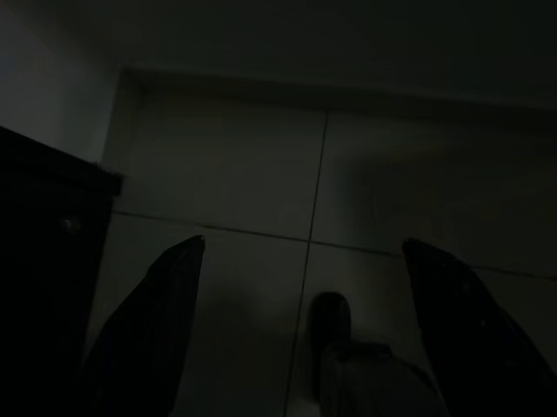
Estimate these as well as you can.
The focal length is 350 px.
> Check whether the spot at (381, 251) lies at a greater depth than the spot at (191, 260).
yes
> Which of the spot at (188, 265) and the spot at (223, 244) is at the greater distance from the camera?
the spot at (223, 244)
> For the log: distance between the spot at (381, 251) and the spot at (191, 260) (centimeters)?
57.0 cm
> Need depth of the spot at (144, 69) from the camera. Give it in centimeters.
64.8 cm
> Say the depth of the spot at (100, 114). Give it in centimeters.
61.6 cm
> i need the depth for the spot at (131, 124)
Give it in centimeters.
70.4 cm
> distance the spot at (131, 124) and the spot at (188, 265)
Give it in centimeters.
69.7 cm
